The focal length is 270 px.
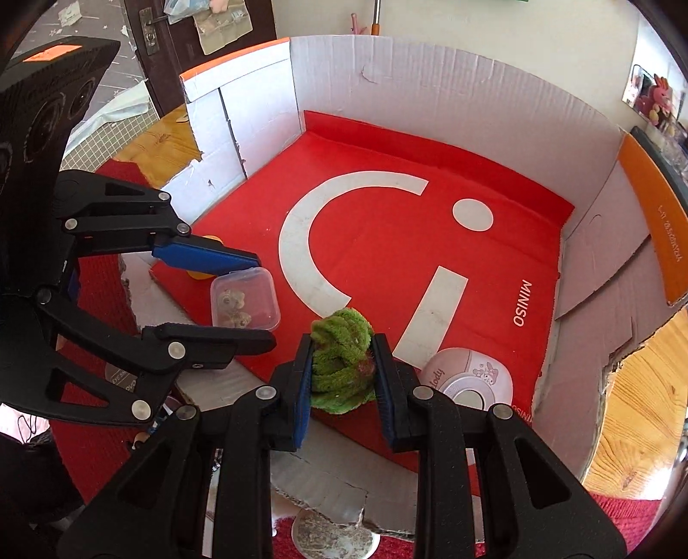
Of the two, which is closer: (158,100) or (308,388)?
(308,388)

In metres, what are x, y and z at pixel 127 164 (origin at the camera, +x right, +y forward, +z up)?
(-0.335, 0.286, 0.175)

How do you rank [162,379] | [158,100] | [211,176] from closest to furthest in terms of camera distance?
[162,379]
[211,176]
[158,100]

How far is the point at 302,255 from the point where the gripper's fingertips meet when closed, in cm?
6.5

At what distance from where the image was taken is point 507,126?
135 mm

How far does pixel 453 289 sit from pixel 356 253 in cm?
6.3

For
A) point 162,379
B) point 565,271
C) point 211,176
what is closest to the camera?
point 162,379

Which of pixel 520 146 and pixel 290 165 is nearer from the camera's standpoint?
pixel 520 146

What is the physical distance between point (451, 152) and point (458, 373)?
163 mm

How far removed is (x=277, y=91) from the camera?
186 millimetres

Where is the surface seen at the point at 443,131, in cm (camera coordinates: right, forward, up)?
(7.7, 17.0, 11.0)

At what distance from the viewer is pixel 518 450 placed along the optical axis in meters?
0.051

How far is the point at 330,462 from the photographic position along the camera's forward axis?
0.099 meters

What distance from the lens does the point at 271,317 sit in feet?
0.419

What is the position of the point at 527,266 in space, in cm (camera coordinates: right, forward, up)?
(12.4, 14.6, 0.6)

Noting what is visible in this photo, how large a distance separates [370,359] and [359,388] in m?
0.013

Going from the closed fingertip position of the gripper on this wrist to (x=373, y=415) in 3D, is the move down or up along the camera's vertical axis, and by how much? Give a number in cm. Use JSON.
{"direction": "down", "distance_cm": 2.8}

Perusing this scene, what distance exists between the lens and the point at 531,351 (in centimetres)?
11.8

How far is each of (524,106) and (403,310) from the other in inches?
6.22

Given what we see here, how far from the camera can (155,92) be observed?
757 millimetres

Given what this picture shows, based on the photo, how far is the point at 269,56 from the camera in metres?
0.153

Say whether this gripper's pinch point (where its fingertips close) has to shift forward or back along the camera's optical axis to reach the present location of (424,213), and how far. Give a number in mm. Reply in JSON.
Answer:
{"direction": "forward", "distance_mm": 46}

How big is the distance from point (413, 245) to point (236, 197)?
143 mm

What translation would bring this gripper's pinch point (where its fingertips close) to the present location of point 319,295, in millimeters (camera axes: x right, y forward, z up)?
(-14, 18, 26)

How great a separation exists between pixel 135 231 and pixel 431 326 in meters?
0.155

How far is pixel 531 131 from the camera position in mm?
126

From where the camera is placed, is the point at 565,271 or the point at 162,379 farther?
the point at 565,271
